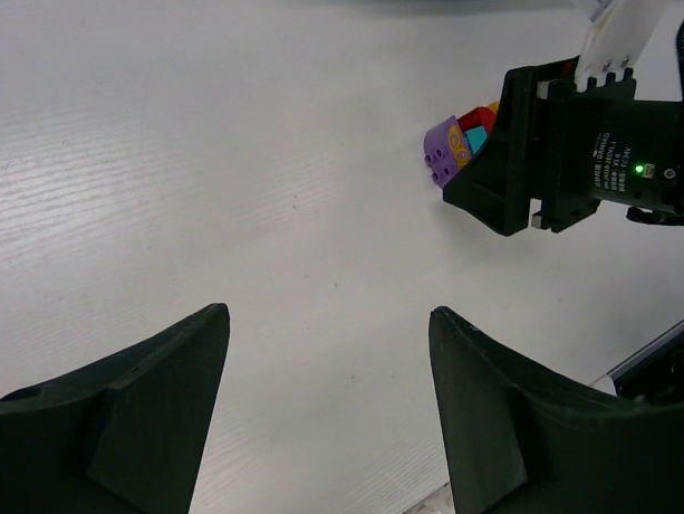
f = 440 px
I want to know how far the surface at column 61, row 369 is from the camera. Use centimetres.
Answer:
26.7 cm
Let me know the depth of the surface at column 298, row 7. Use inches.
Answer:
13.5 in
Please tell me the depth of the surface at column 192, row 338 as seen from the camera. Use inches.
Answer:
4.5 in
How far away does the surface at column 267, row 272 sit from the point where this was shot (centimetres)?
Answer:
31.9 cm
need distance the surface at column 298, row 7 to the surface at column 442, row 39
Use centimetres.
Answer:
13.4 cm
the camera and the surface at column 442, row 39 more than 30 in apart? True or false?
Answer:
False
